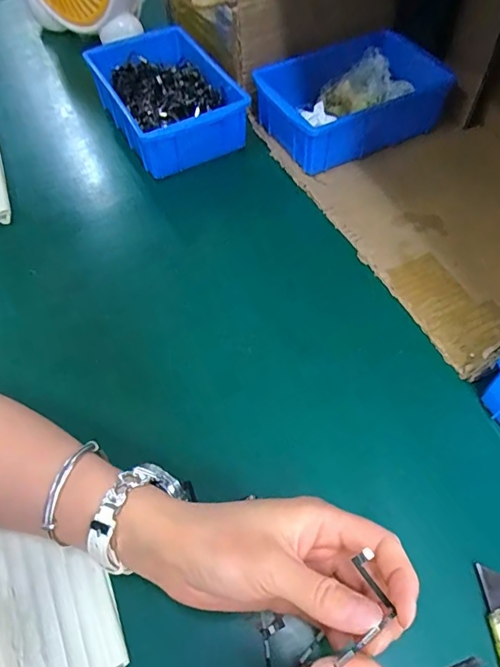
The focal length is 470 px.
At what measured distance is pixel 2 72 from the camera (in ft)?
2.438

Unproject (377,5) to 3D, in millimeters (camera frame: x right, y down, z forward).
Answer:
(160, -413, 593)

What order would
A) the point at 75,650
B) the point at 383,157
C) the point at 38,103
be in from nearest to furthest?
the point at 75,650 → the point at 383,157 → the point at 38,103

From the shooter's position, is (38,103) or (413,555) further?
(38,103)

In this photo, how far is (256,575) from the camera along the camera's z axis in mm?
230

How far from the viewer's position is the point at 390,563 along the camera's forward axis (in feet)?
0.759

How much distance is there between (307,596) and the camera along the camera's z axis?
0.747ft

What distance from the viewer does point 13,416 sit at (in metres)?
0.331

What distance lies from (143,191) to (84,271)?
0.441 ft

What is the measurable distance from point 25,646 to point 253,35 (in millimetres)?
589

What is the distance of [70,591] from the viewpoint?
12.36 inches

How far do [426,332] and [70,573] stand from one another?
34.0 centimetres

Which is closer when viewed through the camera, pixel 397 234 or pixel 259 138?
pixel 397 234

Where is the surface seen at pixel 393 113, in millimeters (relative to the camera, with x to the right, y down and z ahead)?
(156, -238, 510)

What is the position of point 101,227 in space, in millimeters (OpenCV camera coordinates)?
(-162, -116, 516)

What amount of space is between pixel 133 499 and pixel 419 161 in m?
0.484

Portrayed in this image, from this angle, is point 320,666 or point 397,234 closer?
point 320,666

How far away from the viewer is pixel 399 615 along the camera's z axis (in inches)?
8.48

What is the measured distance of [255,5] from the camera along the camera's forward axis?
519 mm

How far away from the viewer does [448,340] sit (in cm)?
41.7

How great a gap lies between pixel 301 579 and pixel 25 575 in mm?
204

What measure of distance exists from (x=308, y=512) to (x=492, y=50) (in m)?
0.514

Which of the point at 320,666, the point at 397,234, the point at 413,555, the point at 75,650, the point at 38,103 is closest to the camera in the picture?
the point at 320,666
